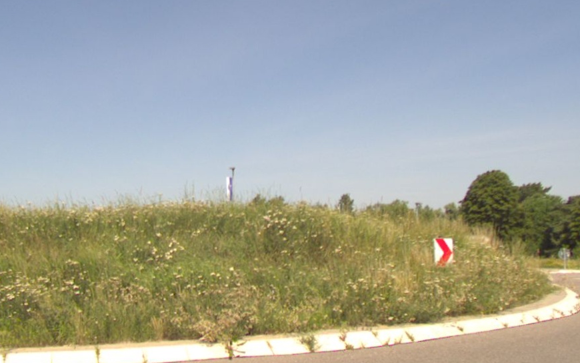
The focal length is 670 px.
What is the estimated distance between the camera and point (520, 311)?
438 inches

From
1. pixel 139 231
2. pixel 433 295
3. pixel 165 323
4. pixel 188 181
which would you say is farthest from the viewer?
pixel 188 181

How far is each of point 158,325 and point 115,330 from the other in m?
0.54

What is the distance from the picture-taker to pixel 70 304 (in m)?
7.90

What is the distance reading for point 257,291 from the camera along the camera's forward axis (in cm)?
906

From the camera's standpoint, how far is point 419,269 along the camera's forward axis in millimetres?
10588

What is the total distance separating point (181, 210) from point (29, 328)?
6.06 metres

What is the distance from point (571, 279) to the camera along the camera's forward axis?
45.3ft

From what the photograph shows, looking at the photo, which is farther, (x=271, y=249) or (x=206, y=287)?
(x=271, y=249)

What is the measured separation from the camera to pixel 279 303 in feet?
29.9

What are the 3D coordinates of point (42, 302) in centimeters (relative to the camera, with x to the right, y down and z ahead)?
(-302, 143, 771)

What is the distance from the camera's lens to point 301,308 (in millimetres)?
8831

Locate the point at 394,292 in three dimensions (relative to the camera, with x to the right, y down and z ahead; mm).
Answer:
(1395, 1485, 9398)

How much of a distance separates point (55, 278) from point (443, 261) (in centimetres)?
668

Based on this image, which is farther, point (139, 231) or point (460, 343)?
point (139, 231)

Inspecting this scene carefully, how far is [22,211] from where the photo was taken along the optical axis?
41.7 ft

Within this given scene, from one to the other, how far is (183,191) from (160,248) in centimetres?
310

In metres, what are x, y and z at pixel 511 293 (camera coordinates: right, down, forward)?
(3.24, 1.65, 10.59)

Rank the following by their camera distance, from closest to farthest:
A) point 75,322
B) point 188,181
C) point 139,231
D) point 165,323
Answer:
point 75,322
point 165,323
point 139,231
point 188,181

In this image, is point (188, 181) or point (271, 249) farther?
point (188, 181)

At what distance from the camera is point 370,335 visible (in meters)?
8.43

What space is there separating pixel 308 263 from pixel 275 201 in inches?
133

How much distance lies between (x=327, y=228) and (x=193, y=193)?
4.26m
